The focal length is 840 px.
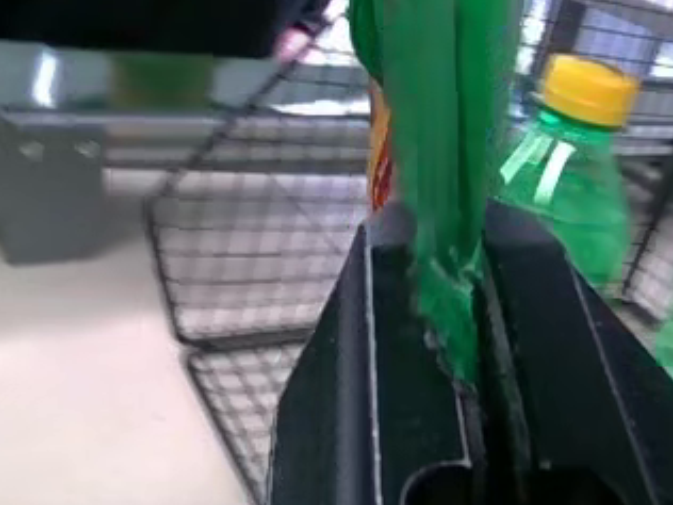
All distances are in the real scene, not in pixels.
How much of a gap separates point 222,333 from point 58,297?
7.2 centimetres

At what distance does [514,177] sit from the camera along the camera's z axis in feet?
0.888

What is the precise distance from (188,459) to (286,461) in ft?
0.782

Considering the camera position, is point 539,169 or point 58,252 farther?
point 58,252

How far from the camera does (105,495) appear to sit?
0.269 m

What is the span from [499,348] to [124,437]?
0.249 metres

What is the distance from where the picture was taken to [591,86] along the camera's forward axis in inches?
10.11

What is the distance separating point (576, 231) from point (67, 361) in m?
0.194

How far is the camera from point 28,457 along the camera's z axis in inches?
10.86

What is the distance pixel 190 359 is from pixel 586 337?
0.284 metres

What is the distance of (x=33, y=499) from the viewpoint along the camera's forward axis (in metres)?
0.261

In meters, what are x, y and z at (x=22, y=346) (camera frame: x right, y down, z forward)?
(-0.121, 0.036, 0.326)

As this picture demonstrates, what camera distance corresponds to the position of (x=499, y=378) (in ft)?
0.213

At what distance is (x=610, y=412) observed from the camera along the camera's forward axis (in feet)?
0.208

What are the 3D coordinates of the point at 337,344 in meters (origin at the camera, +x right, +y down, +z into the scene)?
(0.000, 0.007, 0.068)

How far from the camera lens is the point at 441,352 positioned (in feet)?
0.218

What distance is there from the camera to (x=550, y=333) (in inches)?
2.66

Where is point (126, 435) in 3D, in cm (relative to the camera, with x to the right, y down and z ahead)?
(-7.2, 6.3, 29.5)

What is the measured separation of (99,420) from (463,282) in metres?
0.252
